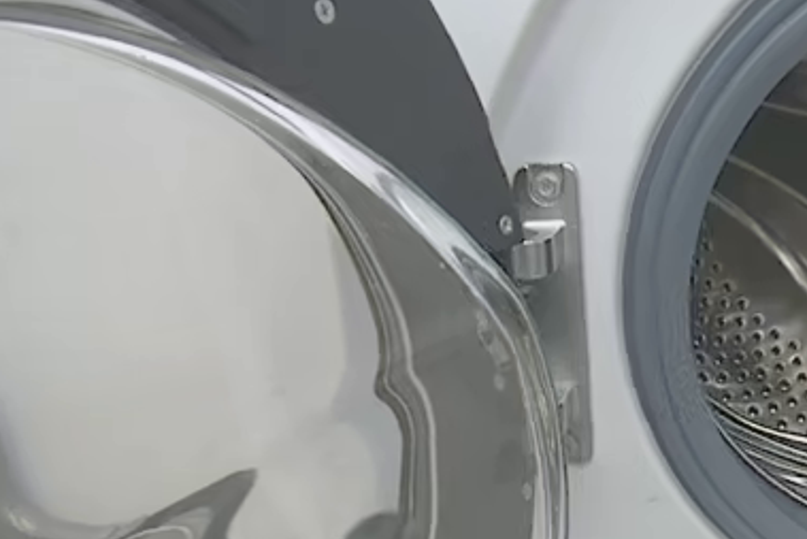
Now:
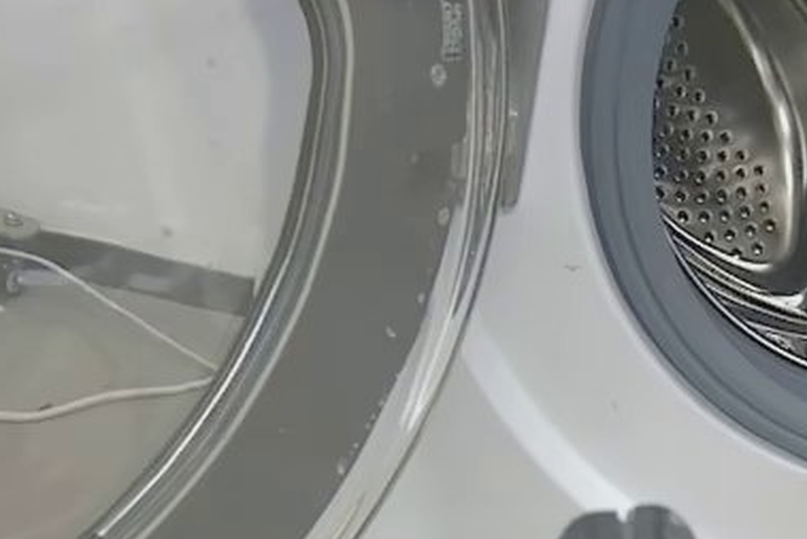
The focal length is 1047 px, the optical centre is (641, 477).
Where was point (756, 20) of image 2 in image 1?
[776, 228]
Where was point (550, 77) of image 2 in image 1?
[600, 347]
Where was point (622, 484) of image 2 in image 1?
out of view
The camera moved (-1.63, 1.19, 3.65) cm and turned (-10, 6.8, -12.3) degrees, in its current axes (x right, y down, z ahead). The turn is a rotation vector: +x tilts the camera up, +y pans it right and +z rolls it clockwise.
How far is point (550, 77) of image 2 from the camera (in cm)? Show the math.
In image 1: (600, 347)
Lens distortion: small
Corrected for the turn = (600, 347) rotated by (10, -6.8, 12.3) degrees = (521, 134)
Disparity in y = 134 - 77 = 57 px
Pixels from centre = 134 - 477 = -343 px
Depth = (focal length × move down - pixels from centre × move ahead) / disparity = (1047 × 1.19 - (-343) × 3.65) / 57 = (1245.93 - (-1251.95)) / 57 = 2497.88 / 57 = 43.8 cm
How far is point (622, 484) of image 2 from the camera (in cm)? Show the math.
In image 1: out of view, so can't triangulate
Depth ≈ 53.3 cm
